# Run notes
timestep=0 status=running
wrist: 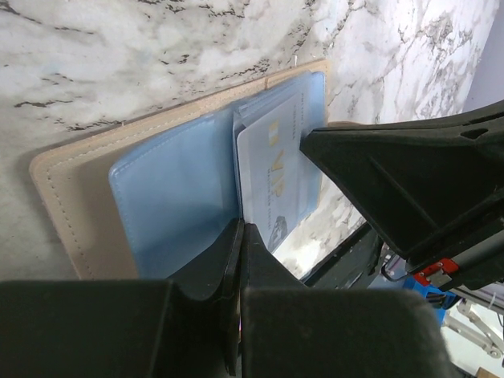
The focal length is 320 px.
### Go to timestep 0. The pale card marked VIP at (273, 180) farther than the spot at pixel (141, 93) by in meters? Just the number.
0.050

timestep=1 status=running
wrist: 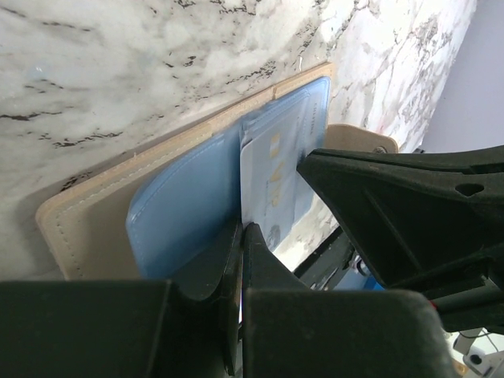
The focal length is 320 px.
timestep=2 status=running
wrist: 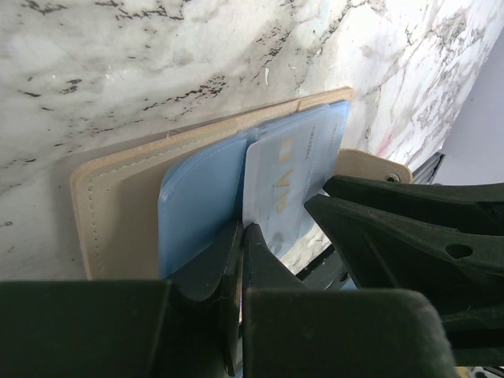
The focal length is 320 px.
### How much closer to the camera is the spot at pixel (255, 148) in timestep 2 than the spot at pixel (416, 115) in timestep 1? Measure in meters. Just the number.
0.369

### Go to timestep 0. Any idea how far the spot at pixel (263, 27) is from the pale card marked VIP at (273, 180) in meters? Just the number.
0.069

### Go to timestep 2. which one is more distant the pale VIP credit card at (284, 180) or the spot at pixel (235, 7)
pale VIP credit card at (284, 180)

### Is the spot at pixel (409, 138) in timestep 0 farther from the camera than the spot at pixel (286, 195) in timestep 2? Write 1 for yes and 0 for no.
0

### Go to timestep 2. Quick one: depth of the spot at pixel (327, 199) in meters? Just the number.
0.173

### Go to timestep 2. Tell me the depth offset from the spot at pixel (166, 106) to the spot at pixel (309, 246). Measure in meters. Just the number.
0.173

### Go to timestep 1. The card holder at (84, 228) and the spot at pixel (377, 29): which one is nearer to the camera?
card holder at (84, 228)

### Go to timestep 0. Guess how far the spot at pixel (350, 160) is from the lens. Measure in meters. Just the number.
0.163

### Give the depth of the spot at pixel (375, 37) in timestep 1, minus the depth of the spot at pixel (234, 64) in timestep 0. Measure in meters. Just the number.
0.085

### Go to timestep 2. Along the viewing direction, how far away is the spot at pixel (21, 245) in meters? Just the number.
0.079

